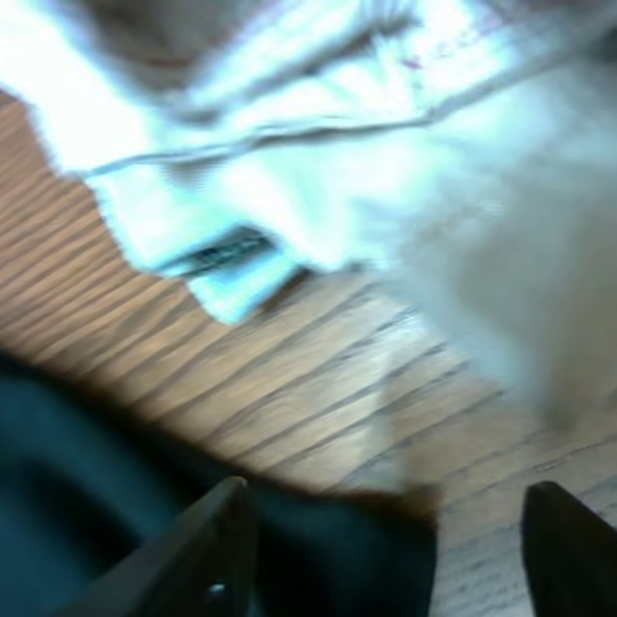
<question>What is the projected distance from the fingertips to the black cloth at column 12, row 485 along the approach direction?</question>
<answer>about 2.4 inches</answer>
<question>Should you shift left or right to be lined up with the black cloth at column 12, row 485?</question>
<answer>left</answer>
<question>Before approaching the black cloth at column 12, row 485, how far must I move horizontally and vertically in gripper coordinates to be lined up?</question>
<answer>4.6 inches to the left / 2.0 inches down</answer>
